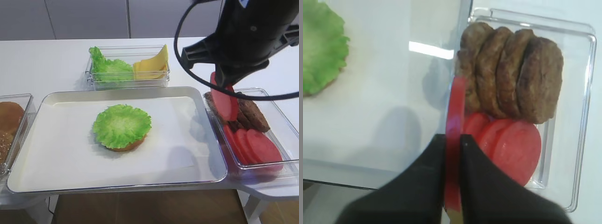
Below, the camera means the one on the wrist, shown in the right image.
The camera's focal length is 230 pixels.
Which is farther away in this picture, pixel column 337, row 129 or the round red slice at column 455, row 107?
pixel column 337, row 129

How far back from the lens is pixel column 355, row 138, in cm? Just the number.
26.3

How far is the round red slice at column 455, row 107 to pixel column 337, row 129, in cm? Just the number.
19.7

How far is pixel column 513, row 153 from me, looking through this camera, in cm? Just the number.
25.0

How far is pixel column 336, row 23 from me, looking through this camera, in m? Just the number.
0.236

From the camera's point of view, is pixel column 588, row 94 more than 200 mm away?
Yes

